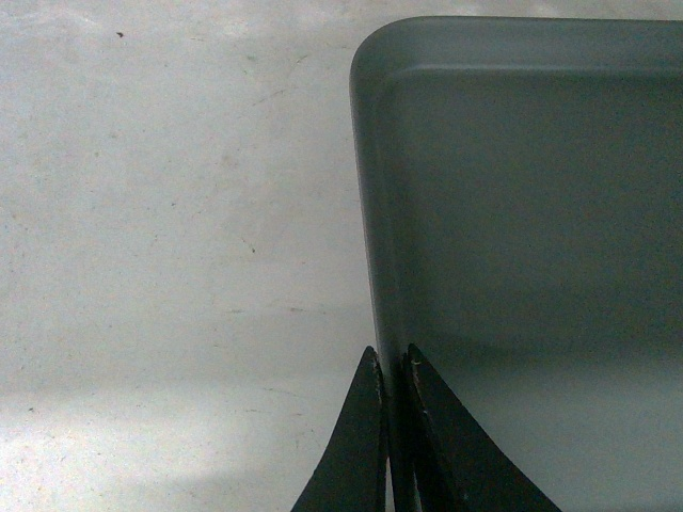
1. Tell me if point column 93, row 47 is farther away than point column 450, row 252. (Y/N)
Y
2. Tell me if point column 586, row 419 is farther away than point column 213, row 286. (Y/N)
N
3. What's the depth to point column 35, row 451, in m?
0.099
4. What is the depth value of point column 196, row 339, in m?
0.114
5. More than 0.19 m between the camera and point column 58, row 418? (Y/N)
N
